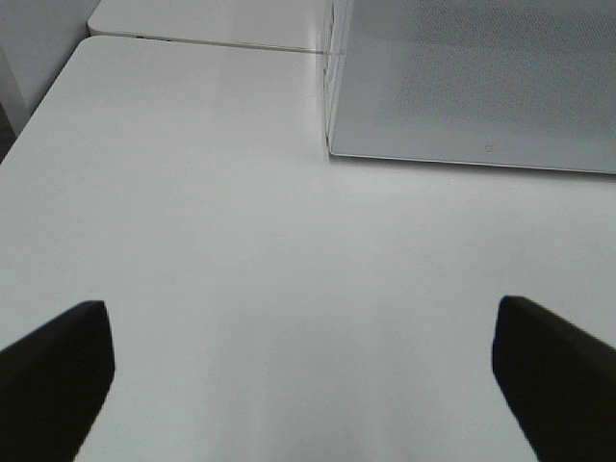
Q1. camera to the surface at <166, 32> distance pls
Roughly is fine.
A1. Approx. 70 cm.

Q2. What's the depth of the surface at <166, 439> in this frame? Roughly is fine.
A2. Approx. 33 cm.

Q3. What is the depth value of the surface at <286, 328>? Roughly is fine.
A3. Approx. 40 cm.

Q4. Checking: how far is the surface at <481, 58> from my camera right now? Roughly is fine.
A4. Approx. 43 cm.

